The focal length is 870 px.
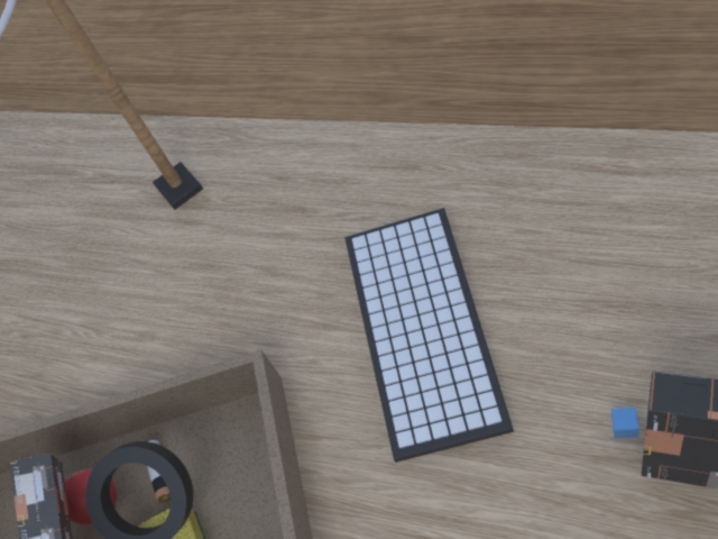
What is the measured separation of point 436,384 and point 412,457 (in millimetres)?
84

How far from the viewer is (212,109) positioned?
7.870 ft

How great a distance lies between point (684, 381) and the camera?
2.425 ft

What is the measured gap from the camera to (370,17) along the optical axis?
244.3 centimetres

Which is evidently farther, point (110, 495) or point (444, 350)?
point (444, 350)

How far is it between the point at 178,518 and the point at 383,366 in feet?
0.91

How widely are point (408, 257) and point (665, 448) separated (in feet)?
1.24

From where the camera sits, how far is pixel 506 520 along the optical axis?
877 millimetres

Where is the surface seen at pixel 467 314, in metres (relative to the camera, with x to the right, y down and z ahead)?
(0.123, 0.052, 0.990)

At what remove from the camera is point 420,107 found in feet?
7.29

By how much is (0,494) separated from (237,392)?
1.038ft

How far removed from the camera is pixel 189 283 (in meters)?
1.13

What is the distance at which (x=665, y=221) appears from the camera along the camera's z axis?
101.4cm

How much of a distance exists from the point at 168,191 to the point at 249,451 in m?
0.41

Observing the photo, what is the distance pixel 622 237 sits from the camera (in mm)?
1017

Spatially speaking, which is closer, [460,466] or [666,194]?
[460,466]

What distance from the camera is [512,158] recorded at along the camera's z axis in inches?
43.79

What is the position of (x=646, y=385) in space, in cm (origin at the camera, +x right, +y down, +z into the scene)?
(29.9, 12.1, 91.8)

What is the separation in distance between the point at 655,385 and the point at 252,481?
0.45 metres

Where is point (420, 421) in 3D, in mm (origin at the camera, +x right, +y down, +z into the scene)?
(66, 163, 935)
